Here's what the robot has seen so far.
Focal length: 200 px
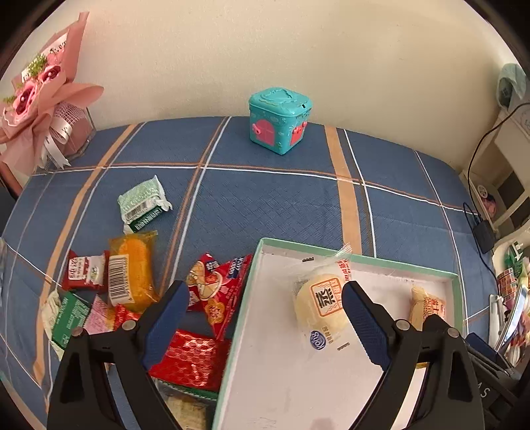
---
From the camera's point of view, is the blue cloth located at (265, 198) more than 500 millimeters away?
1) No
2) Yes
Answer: 1
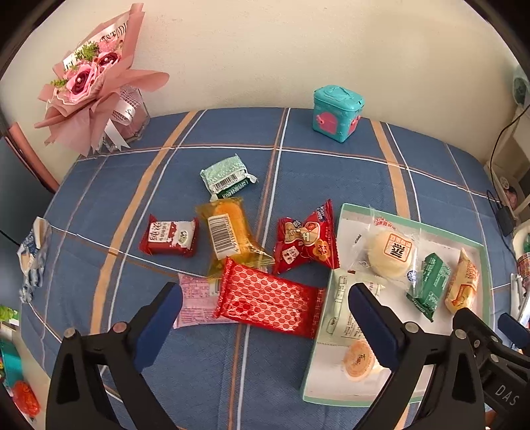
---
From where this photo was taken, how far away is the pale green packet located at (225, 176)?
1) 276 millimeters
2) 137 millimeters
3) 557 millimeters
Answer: 1
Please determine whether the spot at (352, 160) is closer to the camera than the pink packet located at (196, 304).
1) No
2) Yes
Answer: 1
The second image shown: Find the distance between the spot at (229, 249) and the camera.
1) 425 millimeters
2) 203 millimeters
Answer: 2
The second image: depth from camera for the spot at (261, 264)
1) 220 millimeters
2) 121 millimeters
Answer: 1
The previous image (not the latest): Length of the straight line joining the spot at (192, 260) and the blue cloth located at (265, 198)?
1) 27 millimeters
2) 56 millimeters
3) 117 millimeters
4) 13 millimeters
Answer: 3
